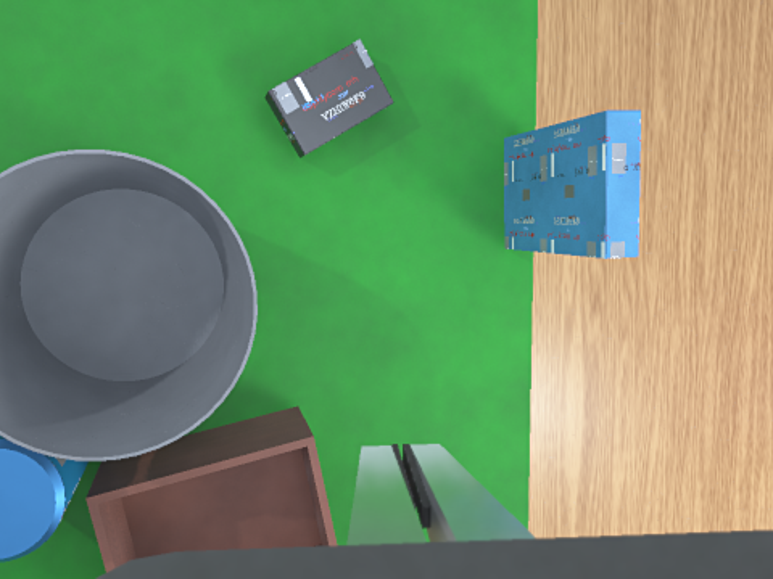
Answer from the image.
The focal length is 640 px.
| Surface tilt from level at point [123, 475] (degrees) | 90 |
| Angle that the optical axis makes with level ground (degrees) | 73 |
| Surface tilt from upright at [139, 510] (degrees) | 90 |
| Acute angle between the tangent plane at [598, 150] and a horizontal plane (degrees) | 89 |
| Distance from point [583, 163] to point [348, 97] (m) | 0.170 |
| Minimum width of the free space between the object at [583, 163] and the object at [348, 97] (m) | 0.102 |
